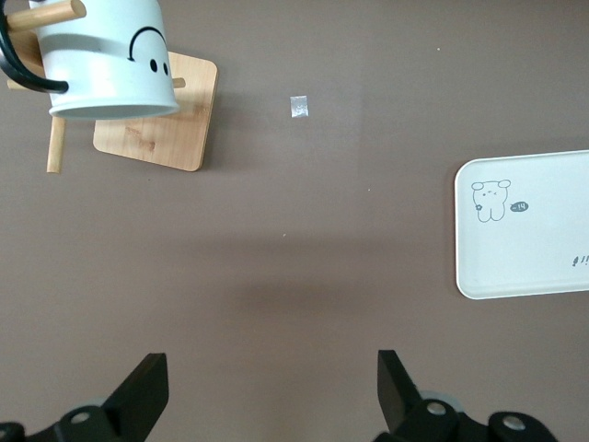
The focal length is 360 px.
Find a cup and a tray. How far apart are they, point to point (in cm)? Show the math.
Cup: at (105, 57), depth ≈ 23.9 cm
Tray: at (522, 214), depth ≈ 54.5 cm
Difference across the image ≈ 48.6 cm
Depth difference = 54.5 - 23.9 = 30.6 cm
Distance = sqrt(difference across the image^2 + depth difference^2) = sqrt(48.6^2 + 30.6^2) = 57.4 cm
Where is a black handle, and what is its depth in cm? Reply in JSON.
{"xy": [29, 77], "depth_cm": 21.9}
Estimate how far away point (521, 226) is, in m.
0.548
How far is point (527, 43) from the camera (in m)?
0.509
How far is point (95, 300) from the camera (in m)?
0.572
